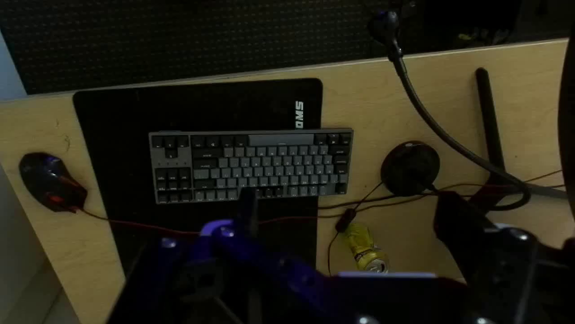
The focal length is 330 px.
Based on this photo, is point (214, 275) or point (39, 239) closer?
point (214, 275)

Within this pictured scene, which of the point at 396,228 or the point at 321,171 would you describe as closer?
the point at 321,171

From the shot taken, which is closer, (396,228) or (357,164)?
(357,164)

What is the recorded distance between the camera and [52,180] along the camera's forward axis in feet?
1.743

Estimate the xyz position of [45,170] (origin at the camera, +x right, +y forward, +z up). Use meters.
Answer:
(-0.387, 0.527, -0.010)

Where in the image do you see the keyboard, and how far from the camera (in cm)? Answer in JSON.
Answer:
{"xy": [265, 166], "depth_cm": 59.2}

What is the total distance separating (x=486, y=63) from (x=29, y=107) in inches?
30.70

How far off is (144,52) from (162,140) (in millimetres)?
694

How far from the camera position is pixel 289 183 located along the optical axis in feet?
2.010

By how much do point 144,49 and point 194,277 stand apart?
115.2cm

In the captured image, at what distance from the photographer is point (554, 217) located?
2.731 ft

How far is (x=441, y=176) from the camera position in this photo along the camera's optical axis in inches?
27.88

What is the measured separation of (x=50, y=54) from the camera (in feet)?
3.500

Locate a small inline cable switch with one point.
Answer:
[346, 220]

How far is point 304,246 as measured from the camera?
727 millimetres

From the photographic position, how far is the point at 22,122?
0.514 meters

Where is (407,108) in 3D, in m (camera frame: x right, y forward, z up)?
(0.228, 0.626, 0.105)

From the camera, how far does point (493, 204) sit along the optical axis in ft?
2.474

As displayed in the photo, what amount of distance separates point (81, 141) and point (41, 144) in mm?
60
